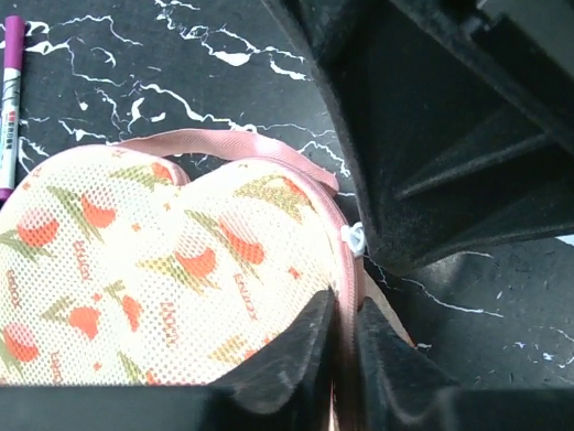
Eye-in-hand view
Swinging the camera right or left would put the bag @ (150, 271) farther from the centre of view. Which is it?

right

Moving sideways at a steady speed, the bag @ (150, 271) would exit the picture slowest by heading which way, left or right?

right

